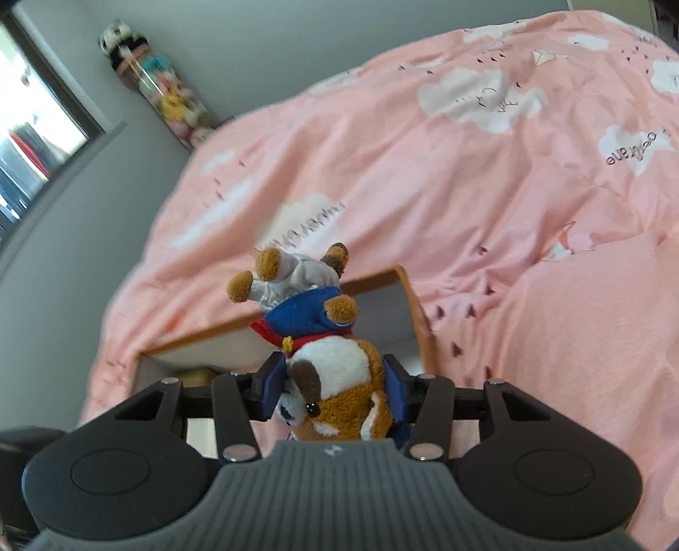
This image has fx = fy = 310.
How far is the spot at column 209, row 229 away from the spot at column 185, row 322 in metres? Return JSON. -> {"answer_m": 0.153}
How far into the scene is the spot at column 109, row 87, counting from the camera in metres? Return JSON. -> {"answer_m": 1.232}
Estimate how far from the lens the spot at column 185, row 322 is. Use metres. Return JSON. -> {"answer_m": 0.419}
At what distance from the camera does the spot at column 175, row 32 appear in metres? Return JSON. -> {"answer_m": 1.239}
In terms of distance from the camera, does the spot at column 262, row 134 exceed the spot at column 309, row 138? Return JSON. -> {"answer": true}
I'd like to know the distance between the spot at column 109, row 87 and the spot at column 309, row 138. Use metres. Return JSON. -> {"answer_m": 1.770}
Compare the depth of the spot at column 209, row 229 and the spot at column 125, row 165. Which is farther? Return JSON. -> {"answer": "spot at column 125, row 165"}
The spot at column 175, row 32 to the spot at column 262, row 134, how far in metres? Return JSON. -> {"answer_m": 1.437}
